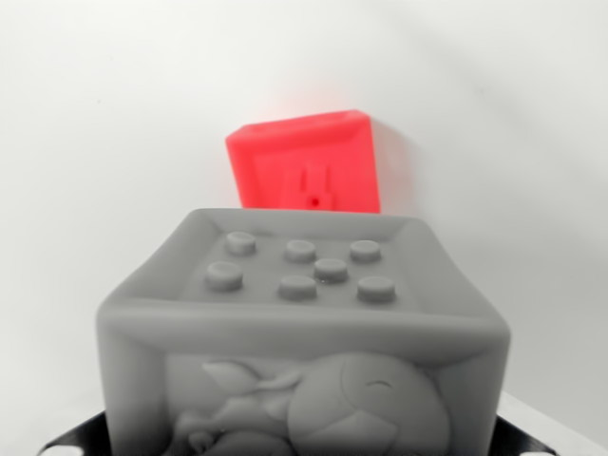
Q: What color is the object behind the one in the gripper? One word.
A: Red
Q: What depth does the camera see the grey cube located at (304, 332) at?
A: 6.8 centimeters.
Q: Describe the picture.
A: A large grey block with raised round bumps and a molded fruit-like design is in front of a red block on a white surface.
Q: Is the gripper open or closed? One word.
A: Open
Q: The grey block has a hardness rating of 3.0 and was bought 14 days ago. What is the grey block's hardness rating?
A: The grey block's hardness rating is 3.0.
